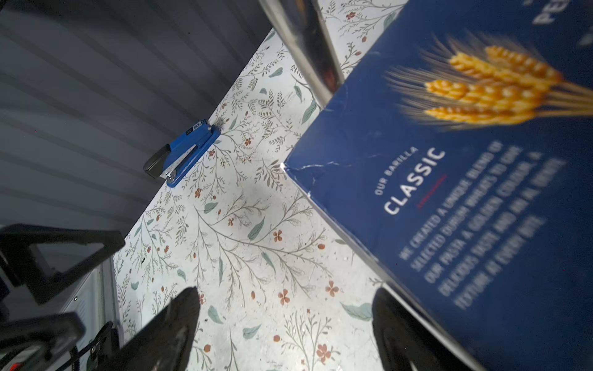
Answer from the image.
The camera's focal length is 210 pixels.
1. Which is closer to where the photo was taken from, the point at (x=214, y=203) or the point at (x=185, y=156)?
the point at (x=214, y=203)
2. Work out which of the point at (x=279, y=153) and the point at (x=329, y=208) is closer to the camera.
the point at (x=329, y=208)
3. quick q: the point at (x=385, y=188) farther from cam than the point at (x=288, y=205)? Answer yes or no.
no
